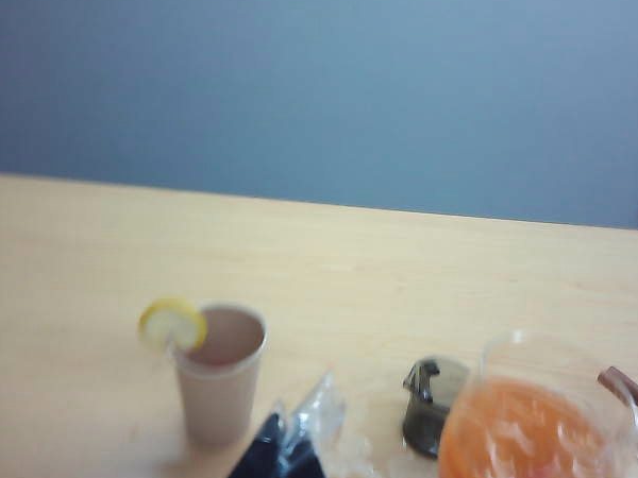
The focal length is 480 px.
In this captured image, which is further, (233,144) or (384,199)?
(384,199)

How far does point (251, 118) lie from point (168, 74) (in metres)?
0.282

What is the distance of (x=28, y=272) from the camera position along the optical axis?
57.0 cm

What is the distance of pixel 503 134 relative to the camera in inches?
70.36

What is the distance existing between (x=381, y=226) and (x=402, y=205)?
3.749ft

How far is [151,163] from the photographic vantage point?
66.12 inches

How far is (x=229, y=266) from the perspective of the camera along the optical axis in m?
0.619

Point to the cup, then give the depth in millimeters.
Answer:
(218, 380), 338 millimeters

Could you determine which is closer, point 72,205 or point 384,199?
point 72,205

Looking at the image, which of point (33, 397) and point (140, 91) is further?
point (140, 91)

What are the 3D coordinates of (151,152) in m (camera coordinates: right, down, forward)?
(-0.568, -0.295, 1.661)

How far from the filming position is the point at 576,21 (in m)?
1.589

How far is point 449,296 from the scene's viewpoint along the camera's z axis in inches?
23.71

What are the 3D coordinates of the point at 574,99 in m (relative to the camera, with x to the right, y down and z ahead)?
(0.929, -0.508, 1.741)

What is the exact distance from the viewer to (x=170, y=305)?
35.7 cm

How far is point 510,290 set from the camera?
626mm

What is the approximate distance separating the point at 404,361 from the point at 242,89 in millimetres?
1265

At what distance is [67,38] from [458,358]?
1507 millimetres
